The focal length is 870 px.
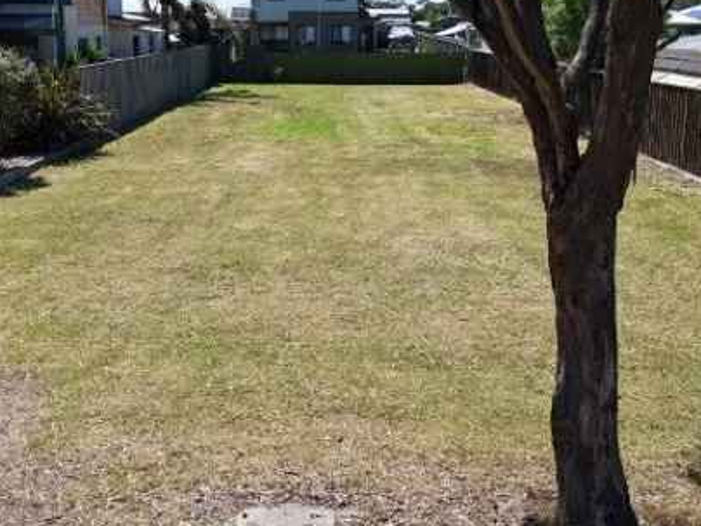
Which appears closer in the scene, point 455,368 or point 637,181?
point 455,368

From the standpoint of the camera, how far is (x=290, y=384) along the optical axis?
22.7 feet

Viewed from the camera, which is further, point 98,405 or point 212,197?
point 212,197

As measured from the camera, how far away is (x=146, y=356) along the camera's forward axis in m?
7.42

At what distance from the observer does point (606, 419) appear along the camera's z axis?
4673 mm

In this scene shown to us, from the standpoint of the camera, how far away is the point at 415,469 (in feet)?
18.6

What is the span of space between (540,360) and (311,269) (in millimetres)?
3405

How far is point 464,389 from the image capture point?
6939 mm

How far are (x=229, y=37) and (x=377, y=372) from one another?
3596 centimetres

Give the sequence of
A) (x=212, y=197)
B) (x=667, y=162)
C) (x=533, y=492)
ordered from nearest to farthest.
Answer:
1. (x=533, y=492)
2. (x=212, y=197)
3. (x=667, y=162)

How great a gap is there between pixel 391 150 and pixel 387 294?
36.2ft

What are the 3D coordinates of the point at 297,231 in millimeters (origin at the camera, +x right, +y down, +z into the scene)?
(-739, -438, 12045)

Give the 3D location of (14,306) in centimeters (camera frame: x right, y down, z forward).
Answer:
(-337, 43, 865)

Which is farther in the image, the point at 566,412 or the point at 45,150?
the point at 45,150

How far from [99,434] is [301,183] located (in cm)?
1017

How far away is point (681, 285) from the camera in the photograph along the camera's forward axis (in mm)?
9857

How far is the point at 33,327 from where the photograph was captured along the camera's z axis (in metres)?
8.10

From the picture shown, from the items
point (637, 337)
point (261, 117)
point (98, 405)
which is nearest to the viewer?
point (98, 405)

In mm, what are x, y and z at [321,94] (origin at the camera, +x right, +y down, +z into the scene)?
(-1158, -6729, 34529)

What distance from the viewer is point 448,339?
8.05m

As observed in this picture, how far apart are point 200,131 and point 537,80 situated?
1913 centimetres

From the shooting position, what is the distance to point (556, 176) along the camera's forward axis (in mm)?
4566

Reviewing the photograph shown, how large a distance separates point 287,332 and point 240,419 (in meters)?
1.86
